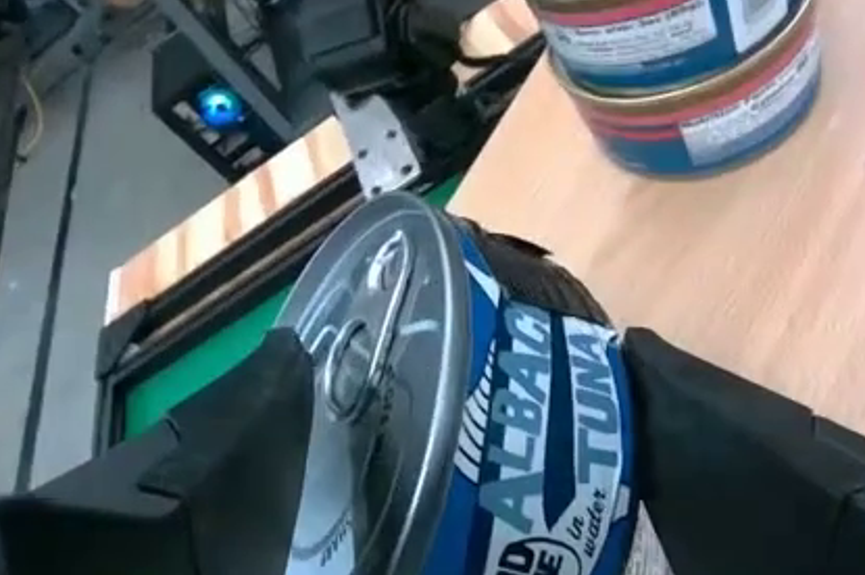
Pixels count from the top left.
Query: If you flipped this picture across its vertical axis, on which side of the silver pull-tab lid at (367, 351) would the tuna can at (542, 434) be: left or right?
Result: Left.
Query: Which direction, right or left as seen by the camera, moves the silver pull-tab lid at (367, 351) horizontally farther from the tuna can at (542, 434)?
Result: Left.
